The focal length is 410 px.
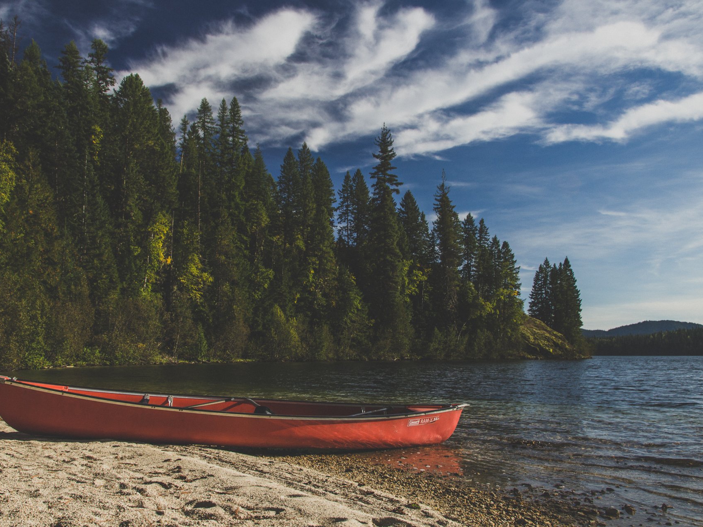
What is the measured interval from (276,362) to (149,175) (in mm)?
25592

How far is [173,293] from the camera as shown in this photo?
141 feet

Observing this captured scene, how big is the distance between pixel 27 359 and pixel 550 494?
31953 mm

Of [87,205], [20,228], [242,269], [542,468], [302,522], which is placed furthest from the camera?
[242,269]

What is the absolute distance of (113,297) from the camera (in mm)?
35384

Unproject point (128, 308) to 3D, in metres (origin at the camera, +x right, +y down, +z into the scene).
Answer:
(-19.75, 4.03, 35.80)

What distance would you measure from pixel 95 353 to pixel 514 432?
1289 inches

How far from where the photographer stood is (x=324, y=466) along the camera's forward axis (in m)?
8.80

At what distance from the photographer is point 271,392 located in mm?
19291

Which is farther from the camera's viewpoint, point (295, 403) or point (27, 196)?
point (27, 196)

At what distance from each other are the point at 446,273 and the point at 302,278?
22.0m

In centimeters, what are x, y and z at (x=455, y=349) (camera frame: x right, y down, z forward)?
(1513, 1262, 6076)

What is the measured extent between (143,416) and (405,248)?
186ft

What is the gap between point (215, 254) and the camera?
4712cm

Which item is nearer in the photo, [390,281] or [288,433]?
[288,433]

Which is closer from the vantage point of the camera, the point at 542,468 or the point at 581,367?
the point at 542,468

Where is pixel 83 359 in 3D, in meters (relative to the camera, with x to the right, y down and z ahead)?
(-21.23, 7.57, 31.87)

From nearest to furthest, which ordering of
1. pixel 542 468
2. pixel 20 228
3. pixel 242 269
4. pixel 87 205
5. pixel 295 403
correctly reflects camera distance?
pixel 542 468
pixel 295 403
pixel 20 228
pixel 87 205
pixel 242 269

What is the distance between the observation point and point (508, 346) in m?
65.9

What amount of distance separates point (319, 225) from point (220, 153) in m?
17.7

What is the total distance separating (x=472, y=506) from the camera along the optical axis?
678cm

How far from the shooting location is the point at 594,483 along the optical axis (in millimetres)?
8354

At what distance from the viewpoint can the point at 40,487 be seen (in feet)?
16.5
